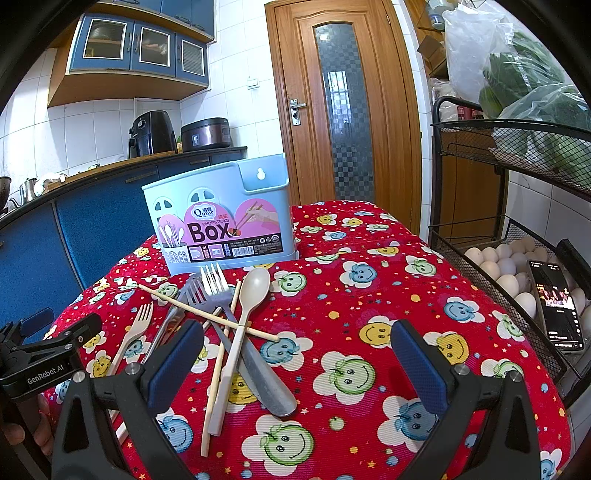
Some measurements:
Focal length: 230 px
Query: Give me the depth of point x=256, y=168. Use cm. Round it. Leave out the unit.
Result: 28
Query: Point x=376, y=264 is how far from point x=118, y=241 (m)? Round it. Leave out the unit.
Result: 0.77
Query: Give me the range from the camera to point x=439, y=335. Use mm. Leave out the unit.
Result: 134
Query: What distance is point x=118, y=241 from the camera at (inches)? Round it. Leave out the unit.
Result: 23
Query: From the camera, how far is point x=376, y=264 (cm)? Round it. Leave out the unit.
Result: 24
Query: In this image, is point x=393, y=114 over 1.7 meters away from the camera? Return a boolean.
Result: false
